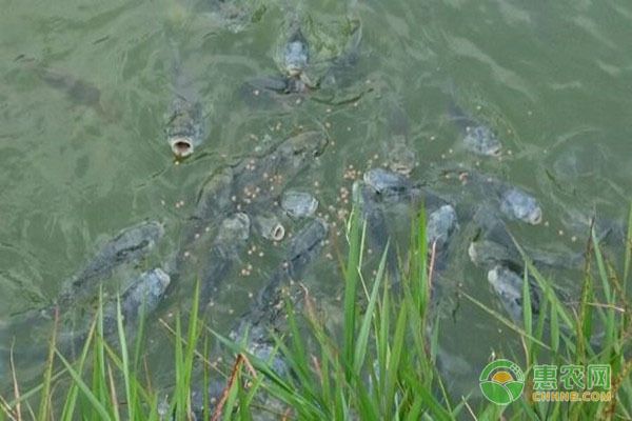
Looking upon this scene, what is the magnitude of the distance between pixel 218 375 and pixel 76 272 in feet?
3.32

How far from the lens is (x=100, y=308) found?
2.81 meters

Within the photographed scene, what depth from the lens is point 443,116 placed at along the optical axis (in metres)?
5.12

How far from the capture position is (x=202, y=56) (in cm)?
540

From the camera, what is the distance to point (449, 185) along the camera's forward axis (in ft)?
16.0

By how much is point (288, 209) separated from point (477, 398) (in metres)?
1.38

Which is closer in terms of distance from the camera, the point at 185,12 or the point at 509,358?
the point at 509,358

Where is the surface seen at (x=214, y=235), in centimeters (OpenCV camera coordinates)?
(-53, 13, 463)

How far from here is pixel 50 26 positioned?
5516 mm

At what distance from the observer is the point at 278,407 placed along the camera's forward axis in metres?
3.88

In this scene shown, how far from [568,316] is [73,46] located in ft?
12.0

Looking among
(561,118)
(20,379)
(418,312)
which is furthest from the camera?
(561,118)

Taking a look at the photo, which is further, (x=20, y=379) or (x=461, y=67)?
(x=461, y=67)

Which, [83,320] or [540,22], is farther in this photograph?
[540,22]

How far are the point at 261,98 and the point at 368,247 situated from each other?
1167mm

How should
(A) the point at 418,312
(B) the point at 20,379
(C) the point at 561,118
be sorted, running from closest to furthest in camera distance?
(A) the point at 418,312, (B) the point at 20,379, (C) the point at 561,118

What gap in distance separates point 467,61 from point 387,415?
3112 mm

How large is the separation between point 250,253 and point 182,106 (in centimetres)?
104

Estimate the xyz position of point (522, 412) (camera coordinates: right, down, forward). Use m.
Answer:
(0.69, 0.67, 2.94)

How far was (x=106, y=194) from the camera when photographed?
4.91 meters

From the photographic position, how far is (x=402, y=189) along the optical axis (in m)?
4.77

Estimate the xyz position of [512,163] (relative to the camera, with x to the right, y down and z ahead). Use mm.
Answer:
(1100, -262, 4973)

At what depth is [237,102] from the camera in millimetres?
5199
